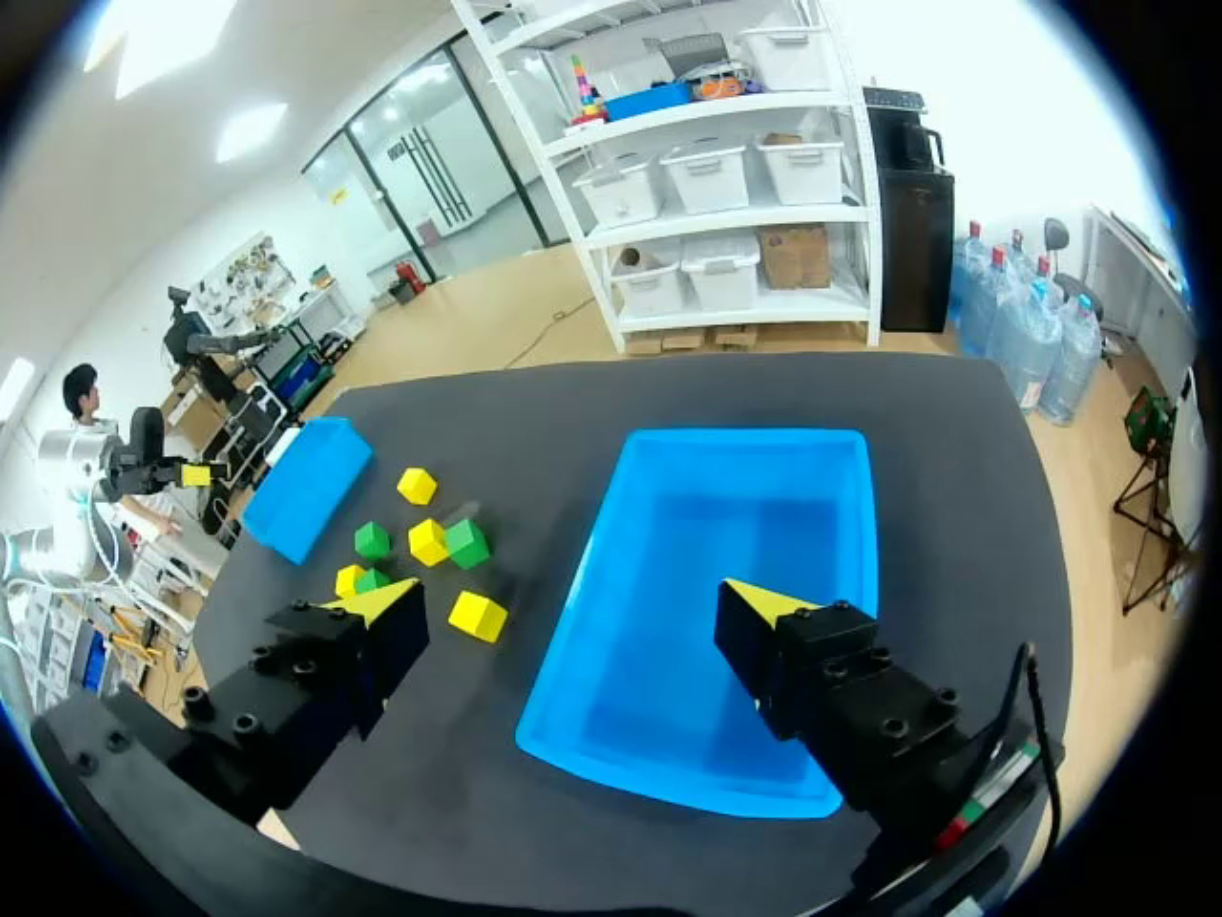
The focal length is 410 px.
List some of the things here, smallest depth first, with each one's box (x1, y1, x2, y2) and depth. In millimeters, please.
1. yellow block: [323, 577, 420, 627], 84 mm
2. blue plastic bin: [516, 430, 878, 820], 233 mm
3. yellow block: [449, 590, 508, 644], 286 mm
4. green block: [445, 520, 491, 569], 344 mm
5. yellow block: [409, 520, 449, 567], 365 mm
6. yellow block: [334, 565, 367, 598], 367 mm
7. green block: [353, 522, 391, 562], 397 mm
8. yellow block: [397, 468, 437, 506], 432 mm
9. blue plastic bin: [242, 418, 372, 565], 458 mm
10. white plastic bin: [756, 139, 844, 206], 925 mm
11. white plastic bin: [661, 138, 750, 214], 1076 mm
12. white plastic bin: [573, 153, 661, 227], 1244 mm
13. brown cardboard box: [758, 224, 831, 290], 1271 mm
14. white plastic bin: [682, 233, 762, 311], 1324 mm
15. white plastic bin: [611, 243, 689, 317], 1496 mm

